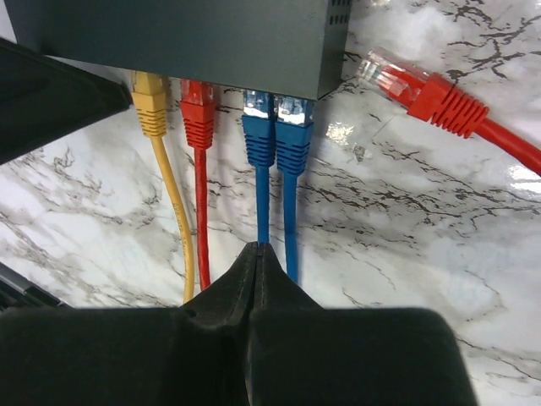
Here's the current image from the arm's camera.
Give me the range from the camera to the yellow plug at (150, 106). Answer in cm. 15.4
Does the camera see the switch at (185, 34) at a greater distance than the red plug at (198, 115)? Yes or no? No.
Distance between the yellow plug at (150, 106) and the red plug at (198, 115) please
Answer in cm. 2.8
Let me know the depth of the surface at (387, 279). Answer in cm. 15.9
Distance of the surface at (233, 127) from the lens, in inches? 6.2
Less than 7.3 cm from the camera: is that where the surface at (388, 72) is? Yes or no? No.
